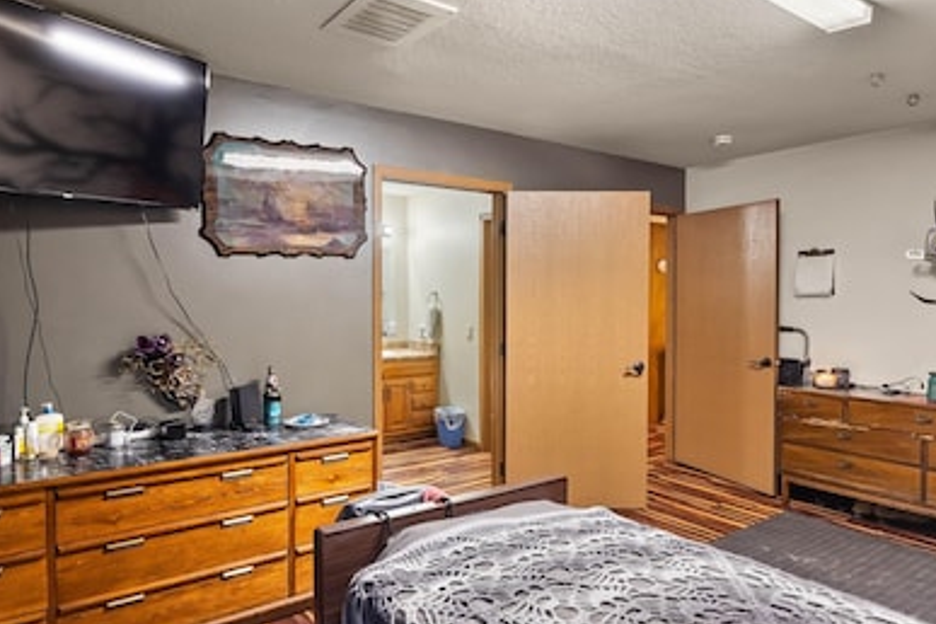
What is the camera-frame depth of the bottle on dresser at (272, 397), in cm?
288.1
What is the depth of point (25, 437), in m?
2.309
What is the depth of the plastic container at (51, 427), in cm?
235.7
